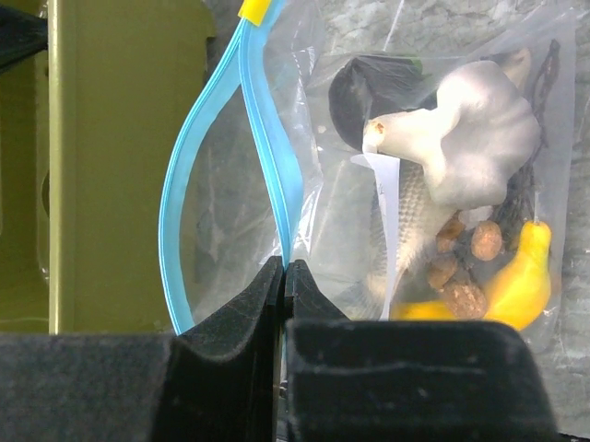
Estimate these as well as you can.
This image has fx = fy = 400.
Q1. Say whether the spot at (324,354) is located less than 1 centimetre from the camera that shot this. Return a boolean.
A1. False

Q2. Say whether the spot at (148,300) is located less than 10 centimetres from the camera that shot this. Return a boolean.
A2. False

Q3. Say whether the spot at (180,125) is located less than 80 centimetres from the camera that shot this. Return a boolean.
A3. True

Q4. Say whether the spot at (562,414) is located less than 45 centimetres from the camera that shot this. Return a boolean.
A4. True

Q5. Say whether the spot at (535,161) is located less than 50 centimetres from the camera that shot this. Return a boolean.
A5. True

